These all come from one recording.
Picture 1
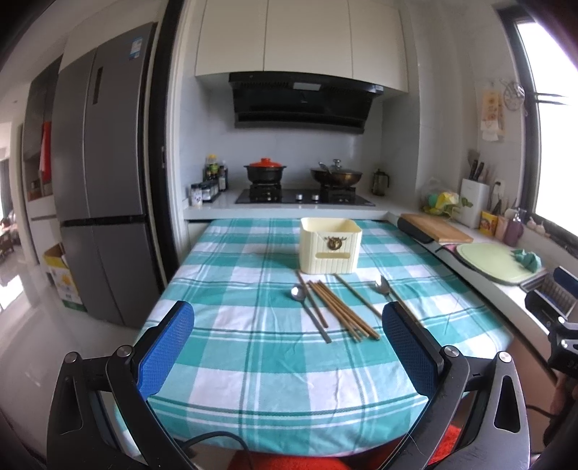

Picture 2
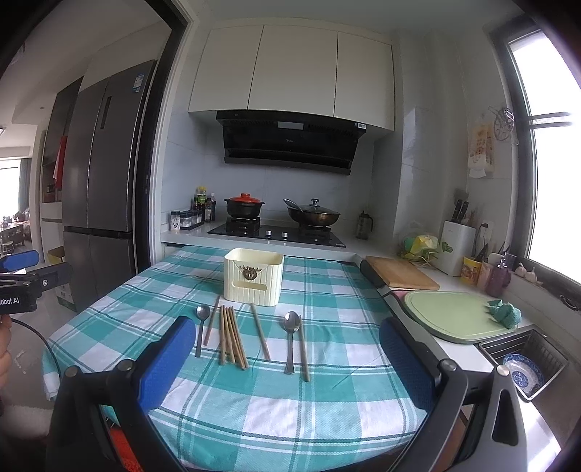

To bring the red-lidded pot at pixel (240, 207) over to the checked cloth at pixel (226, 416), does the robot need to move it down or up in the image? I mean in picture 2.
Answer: down
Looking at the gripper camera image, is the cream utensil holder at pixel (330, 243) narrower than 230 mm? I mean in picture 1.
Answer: yes
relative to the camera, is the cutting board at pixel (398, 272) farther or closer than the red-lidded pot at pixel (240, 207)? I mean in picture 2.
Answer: closer
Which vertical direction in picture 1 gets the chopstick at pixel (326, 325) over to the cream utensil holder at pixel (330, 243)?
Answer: up
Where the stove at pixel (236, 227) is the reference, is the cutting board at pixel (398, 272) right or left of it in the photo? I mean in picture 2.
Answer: right
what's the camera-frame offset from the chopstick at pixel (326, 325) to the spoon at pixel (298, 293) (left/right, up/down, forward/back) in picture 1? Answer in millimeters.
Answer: left by 53 mm / up by 50 mm / forward by 82 mm
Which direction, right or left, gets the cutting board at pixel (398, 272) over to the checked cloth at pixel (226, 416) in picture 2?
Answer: left
